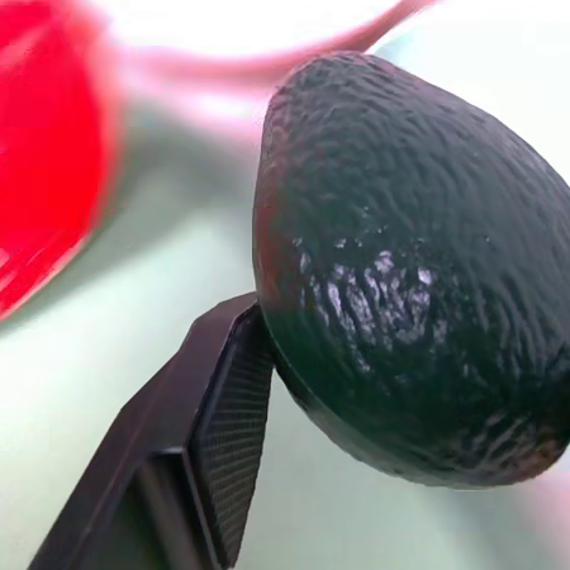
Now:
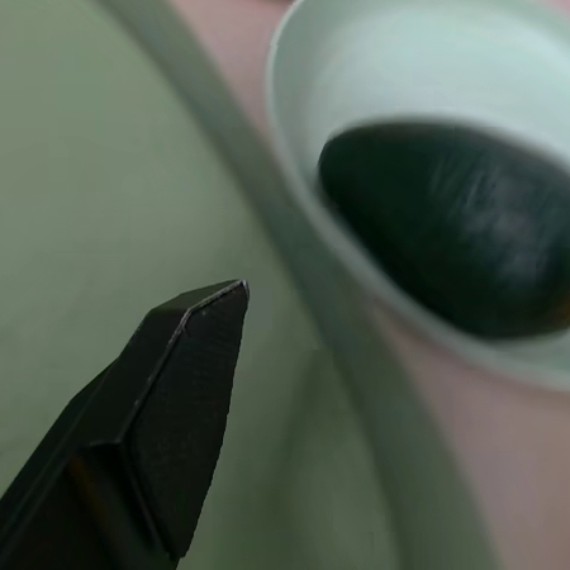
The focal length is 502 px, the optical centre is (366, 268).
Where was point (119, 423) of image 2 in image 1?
on the gripper
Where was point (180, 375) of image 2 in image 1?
on the gripper
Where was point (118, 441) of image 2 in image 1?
on the gripper
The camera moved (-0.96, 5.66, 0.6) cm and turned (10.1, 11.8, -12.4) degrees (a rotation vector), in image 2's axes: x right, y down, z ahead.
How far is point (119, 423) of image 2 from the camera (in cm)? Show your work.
In image 1: it moves with the camera, so can't triangulate
Depth ≈ 5.8 cm
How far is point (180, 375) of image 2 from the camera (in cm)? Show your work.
In image 1: it moves with the camera, so can't triangulate
Depth ≈ 7.0 cm
